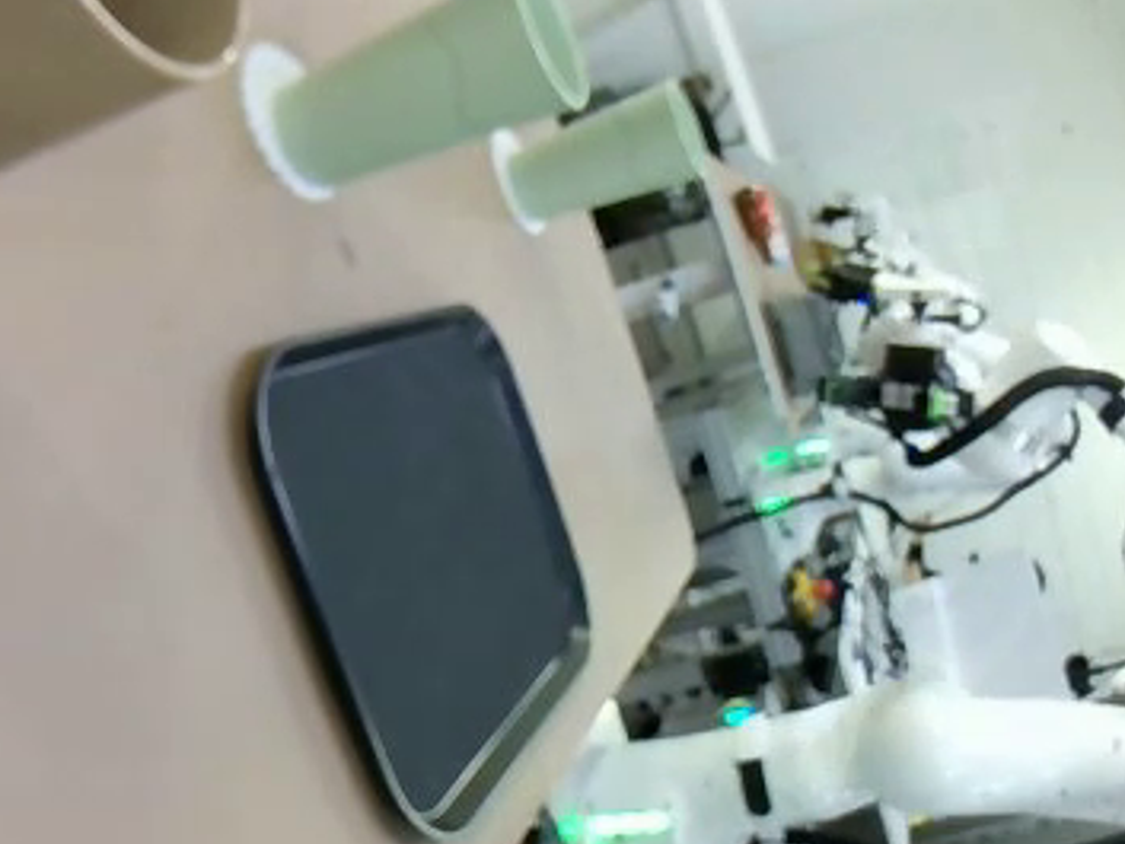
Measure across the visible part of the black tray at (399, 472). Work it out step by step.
Actual span ≈ 26.1 cm
Edges: (351, 333), (505, 768)
Apparent span = √((505 - 351)² + (768 - 333)²) = 461 px
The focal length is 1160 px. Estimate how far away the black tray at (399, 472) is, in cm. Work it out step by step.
Depth = focal length × actual span / apparent span = 1160 × 26.1 / 461 = 65.7 cm
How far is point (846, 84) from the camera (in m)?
4.577
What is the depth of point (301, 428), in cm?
55.6
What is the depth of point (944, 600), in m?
2.686
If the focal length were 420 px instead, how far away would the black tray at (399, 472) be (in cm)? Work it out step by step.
Depth = focal length × actual span / apparent span = 420 × 26.1 / 461 = 23.8 cm
